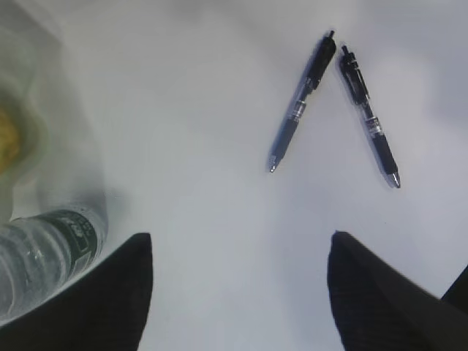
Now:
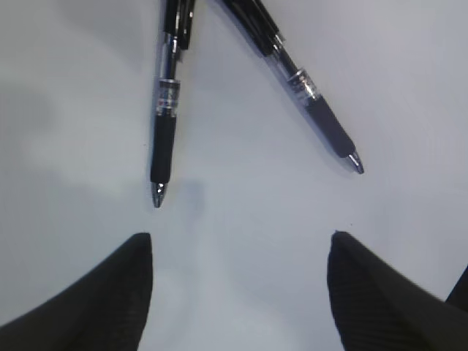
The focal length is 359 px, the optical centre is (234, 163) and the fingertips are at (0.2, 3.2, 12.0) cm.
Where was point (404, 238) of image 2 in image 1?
[417, 241]
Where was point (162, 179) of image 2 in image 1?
[279, 155]
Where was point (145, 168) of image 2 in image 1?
[270, 147]
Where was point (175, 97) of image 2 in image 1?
[302, 111]
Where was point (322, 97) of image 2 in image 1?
[384, 135]
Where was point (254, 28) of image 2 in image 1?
[354, 89]
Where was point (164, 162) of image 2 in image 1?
[283, 146]
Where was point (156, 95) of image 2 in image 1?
[292, 108]
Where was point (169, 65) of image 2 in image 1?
[303, 94]
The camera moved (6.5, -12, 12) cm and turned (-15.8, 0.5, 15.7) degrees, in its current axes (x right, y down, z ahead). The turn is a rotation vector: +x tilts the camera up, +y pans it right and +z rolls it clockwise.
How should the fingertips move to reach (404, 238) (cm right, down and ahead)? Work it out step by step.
Same point in image 1: (417, 241)
Lens distortion: small
Corrected for the turn = (417, 241) rotated by (15.8, -0.5, -15.7) degrees = (413, 90)
Disparity in y = 90 - 238 = -148 px
Pixels from centre = 90 - 163 = -73 px
Depth = (focal length * move down - pixels from centre * move ahead) / disparity = (359 * (-12) - (-73) * 12) / (-148) = (-4308 - (-876)) / (-148) = -3432 / (-148) = 23.2 cm
Right of the camera = (x - centre x) * depth / focal length = (404 - 234) * 23.2 / 359 = 11.0 cm
Down from the camera = (y - centre y) * depth / focal length = (238 - 163) * 23.2 / 359 = 4.8 cm
From the fingertips = (right, down, depth) - fingertips = (11.0, 4.8, 23.2) - (0.2, 3.2, 12.0) = (10.8, 1.6, 11.2) cm
Between the fingers? no
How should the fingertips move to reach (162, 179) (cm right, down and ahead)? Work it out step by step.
Same point in image 1: (279, 155)
Lens distortion: small
Corrected for the turn = (279, 155) rotated by (15.8, -0.5, -15.7) degrees = (260, 42)
Disparity in y = 42 - 179 = -137 px
Pixels from centre = 42 - 163 = -121 px
Depth = (focal length * move down - pixels from centre * move ahead) / disparity = (359 * (-12) - (-121) * 12) / (-137) = (-4308 - (-1452)) / (-137) = -2856 / (-137) = 20.8 cm
Right of the camera = (x - centre x) * depth / focal length = (162 - 234) * 20.8 / 359 = -4.2 cm
Down from the camera = (y - centre y) * depth / focal length = (179 - 163) * 20.8 / 359 = 0.9 cm
From the fingertips = (right, down, depth) - fingertips = (-4.2, 0.9, 20.8) - (0.2, 3.2, 12.0) = (-4.4, -2.3, 8.8) cm
Between the fingers? no
